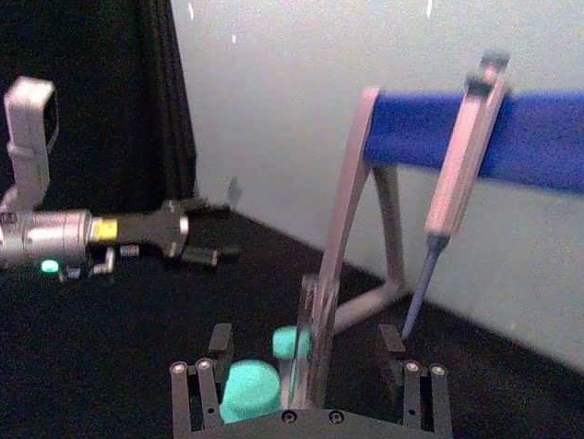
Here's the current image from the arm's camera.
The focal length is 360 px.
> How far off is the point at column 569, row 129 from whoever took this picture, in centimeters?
24.4 cm
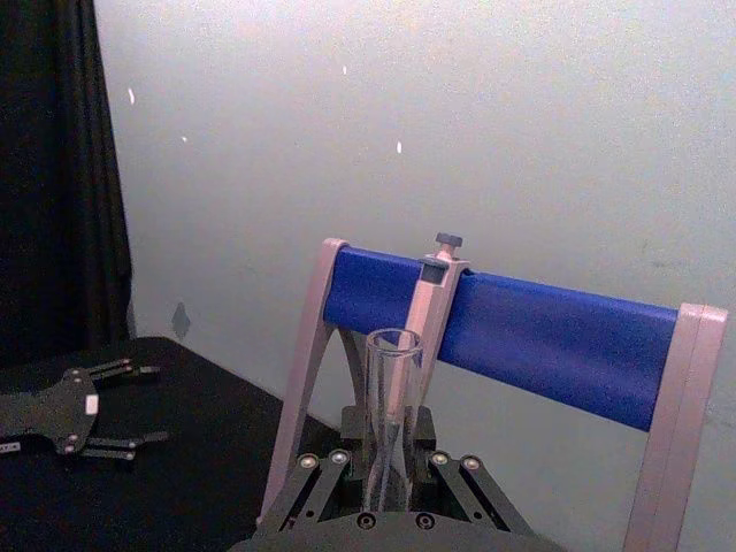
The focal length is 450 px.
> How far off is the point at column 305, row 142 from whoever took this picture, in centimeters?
56.8 cm
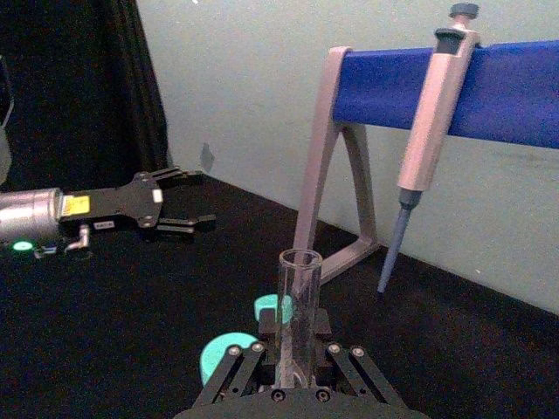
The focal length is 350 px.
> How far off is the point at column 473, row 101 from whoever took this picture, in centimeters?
25.7 cm
